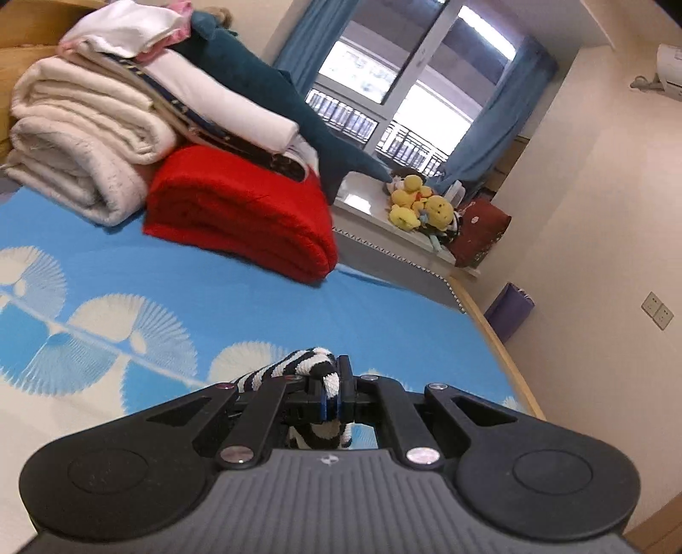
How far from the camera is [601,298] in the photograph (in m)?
1.099

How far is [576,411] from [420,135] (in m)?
2.029

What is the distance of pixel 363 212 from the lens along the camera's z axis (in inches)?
55.81

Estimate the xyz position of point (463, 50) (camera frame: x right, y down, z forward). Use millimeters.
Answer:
(970, -1736, 1730)

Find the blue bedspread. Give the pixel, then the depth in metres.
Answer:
(256,307), 0.786 metres

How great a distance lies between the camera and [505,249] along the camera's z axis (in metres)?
1.589

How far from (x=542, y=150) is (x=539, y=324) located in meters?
1.026

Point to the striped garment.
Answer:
(294, 369)

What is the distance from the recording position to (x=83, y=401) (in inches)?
14.59

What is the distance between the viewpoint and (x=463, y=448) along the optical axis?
0.064 meters

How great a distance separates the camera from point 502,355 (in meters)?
1.199

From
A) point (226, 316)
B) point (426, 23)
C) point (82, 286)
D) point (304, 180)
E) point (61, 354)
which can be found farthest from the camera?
point (426, 23)

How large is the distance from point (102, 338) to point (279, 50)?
5.889 feet

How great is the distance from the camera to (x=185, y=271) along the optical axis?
2.453 ft

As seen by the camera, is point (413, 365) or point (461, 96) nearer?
point (413, 365)

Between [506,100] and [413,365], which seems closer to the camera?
[413,365]

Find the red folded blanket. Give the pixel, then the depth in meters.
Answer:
[239, 213], 0.771 meters

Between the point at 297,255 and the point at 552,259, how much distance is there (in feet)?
4.379

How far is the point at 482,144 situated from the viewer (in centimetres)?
178.1

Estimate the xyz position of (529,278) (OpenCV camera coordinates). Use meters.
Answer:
(1.051, -0.035, 1.463)
